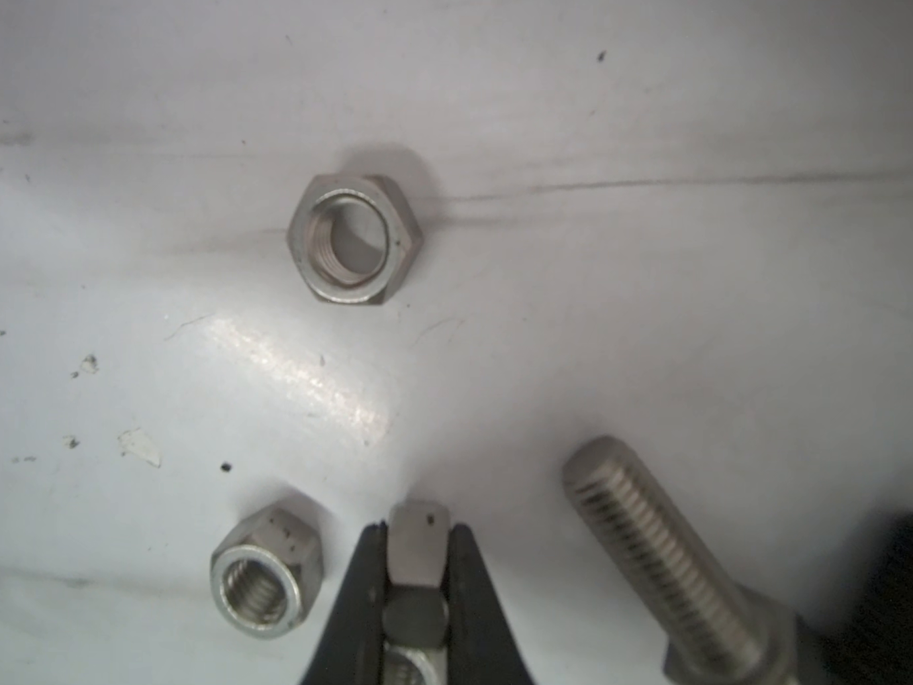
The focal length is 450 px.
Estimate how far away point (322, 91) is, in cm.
9.3
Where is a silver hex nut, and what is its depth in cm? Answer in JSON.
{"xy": [415, 564], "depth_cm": 8.6}
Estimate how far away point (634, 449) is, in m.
0.09
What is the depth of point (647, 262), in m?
0.09
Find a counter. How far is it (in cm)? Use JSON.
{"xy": [67, 93], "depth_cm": 10.5}
